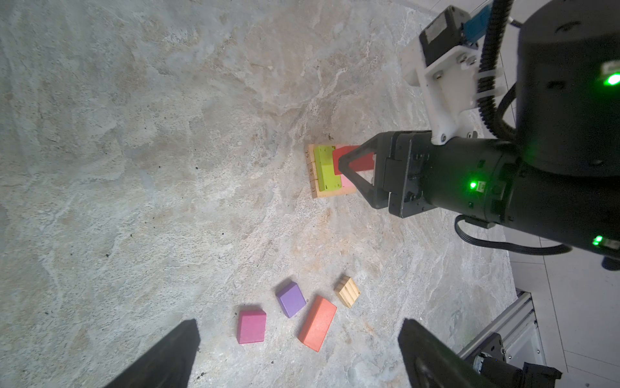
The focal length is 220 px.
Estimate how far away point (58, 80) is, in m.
0.212
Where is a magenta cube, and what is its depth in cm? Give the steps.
Location: (253, 319)
Edge pixels: (238, 326), (265, 328)
Span in pixels = sqrt((265 - 238)^2 + (328 - 326)^2) = 27 px
Actual span: about 3.2 cm
Distance from the camera = focal length * actual span / span in pixels = 220 * 3.2 / 27 = 26.1 cm
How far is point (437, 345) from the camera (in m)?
0.074
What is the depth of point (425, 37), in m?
0.175
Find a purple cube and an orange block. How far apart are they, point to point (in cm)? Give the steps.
Purple cube: pixel (291, 299), depth: about 28.0 cm
Orange block: pixel (321, 314), depth: about 29.8 cm
Gap in the image plane: about 4.8 cm
Depth gap = 29.8 - 28.0 = 1.8 cm
Total distance = sqrt(gap in the image plane^2 + depth gap^2) = sqrt(4.8^2 + 1.8^2) = 5.1 cm
